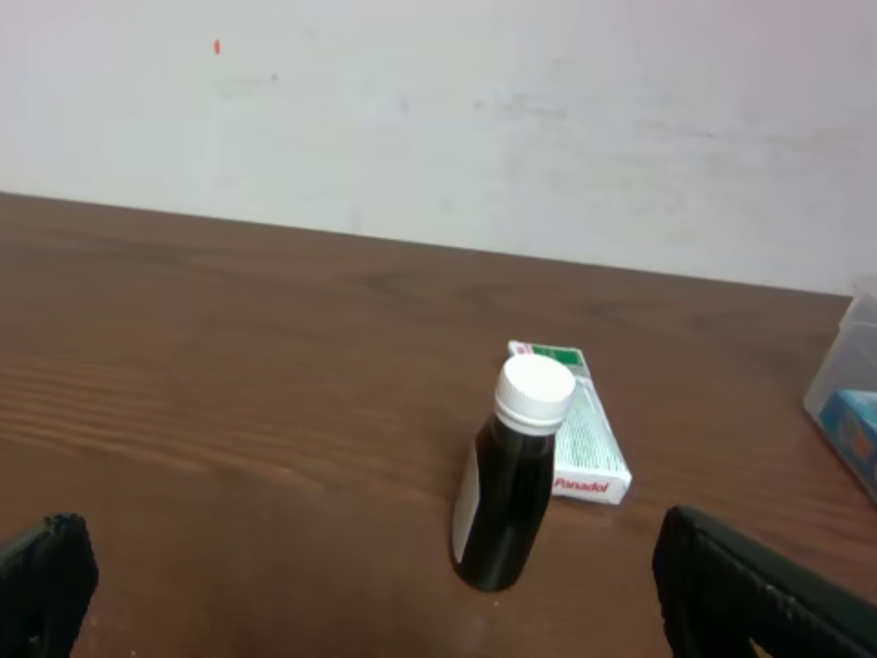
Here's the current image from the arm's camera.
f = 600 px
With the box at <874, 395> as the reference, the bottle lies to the left in the picture.
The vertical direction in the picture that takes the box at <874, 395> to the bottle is down.
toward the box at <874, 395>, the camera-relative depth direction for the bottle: farther
